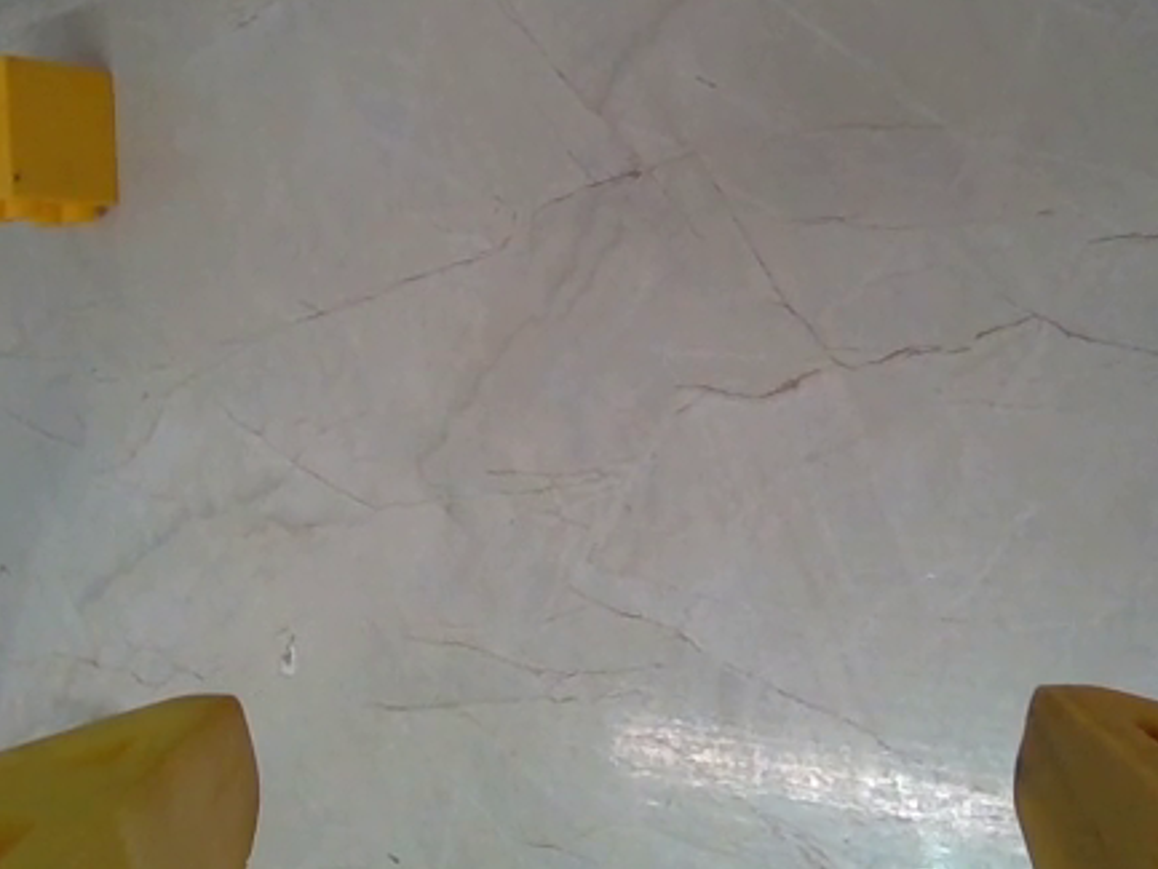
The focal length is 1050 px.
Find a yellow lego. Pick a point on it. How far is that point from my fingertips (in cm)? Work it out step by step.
Where the fingertips would meet: pixel (632, 750), depth ≈ 9.3 cm
Yellow lego: pixel (30, 124), depth ≈ 28.4 cm
Ahead = object depth - fingertip depth = 28.4 - 9.3 = 19.1 cm
Right of the fingertips ≈ -16.1 cm
Down from the fingertips ≈ -9.7 cm
Distance = √(ahead² + right² + down²) = √(19.1² + (-16.1)² + (-9.7)²) = 26.8 cm
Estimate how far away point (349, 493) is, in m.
0.262
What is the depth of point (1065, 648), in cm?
17.6
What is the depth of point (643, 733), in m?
0.220
